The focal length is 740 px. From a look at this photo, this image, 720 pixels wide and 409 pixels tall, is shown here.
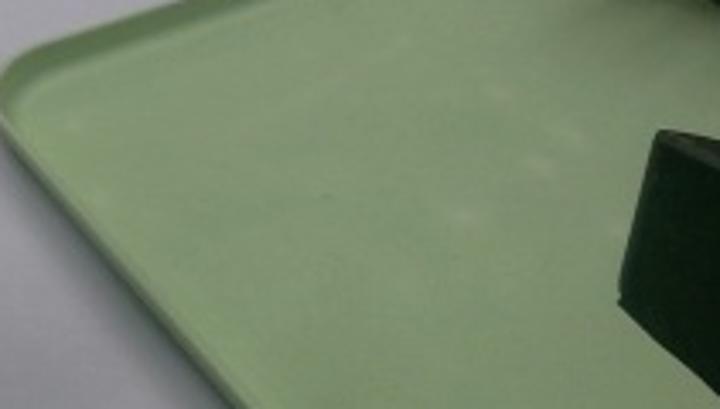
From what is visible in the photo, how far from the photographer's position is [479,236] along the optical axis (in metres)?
0.243

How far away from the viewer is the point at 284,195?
23.9cm

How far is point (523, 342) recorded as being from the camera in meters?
0.216

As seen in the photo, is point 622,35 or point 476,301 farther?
point 622,35

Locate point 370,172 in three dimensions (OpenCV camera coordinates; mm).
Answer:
(2, -11, 256)

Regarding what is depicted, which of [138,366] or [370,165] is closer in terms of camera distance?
[138,366]

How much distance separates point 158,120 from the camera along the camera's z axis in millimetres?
254

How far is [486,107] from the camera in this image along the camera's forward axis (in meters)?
0.297

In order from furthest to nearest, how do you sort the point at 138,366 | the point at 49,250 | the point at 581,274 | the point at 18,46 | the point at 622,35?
the point at 622,35 > the point at 18,46 > the point at 581,274 > the point at 49,250 > the point at 138,366

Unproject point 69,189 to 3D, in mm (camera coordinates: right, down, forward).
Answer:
(-91, -5, 222)

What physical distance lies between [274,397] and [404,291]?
0.053 metres

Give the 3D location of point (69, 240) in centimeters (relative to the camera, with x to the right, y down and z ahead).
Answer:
(-8.6, 1.1, 21.1)

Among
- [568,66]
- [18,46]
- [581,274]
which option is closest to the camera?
[581,274]

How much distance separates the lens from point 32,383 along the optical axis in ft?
0.573

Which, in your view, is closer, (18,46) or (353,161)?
(353,161)

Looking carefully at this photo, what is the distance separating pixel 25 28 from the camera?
0.940 ft

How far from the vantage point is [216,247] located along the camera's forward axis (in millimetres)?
217

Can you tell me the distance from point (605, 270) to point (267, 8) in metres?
0.174

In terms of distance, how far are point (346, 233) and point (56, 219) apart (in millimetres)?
89

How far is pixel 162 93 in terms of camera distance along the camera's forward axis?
0.870 feet

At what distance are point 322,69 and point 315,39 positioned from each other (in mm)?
23

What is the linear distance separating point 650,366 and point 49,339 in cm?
16.2

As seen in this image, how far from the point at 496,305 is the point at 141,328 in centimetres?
10.1
